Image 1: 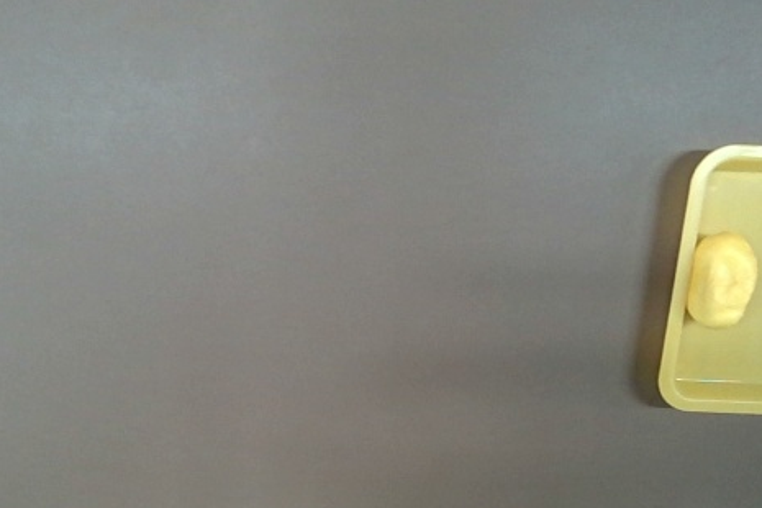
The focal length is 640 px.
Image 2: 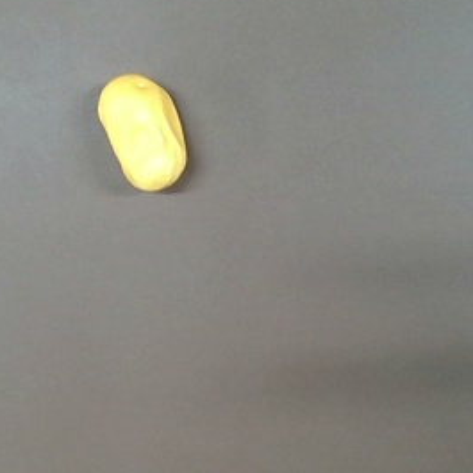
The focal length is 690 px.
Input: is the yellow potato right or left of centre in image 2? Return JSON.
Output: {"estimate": "left"}
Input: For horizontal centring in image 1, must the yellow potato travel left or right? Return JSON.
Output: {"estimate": "left"}
